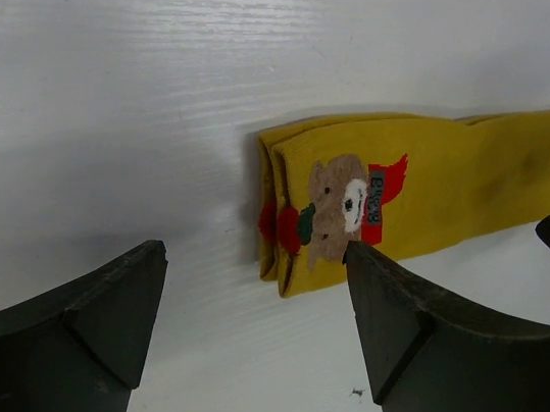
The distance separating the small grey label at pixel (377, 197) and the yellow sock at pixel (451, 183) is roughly six centimetres.
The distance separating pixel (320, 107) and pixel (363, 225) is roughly six centimetres.
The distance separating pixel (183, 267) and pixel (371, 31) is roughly fourteen centimetres.
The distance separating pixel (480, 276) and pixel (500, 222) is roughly five centimetres.
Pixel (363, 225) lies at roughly twenty centimetres from the camera.
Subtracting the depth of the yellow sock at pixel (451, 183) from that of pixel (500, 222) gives four centimetres.
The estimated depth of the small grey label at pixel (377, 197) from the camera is twenty centimetres.
